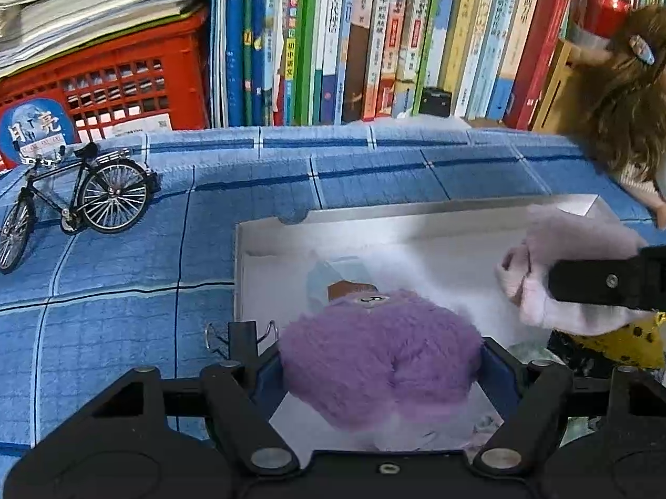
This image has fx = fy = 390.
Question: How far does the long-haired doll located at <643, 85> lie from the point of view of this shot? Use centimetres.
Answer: Approx. 33.7 cm

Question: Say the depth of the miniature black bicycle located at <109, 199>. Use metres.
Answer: Approx. 0.265 m

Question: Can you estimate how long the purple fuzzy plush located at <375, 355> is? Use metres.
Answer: Approx. 0.067 m

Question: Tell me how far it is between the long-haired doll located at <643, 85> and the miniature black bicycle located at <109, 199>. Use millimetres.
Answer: Approx. 536 mm

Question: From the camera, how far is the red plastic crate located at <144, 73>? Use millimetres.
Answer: Approx. 258 mm

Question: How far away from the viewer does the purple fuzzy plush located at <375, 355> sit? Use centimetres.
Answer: Approx. 12.3 cm

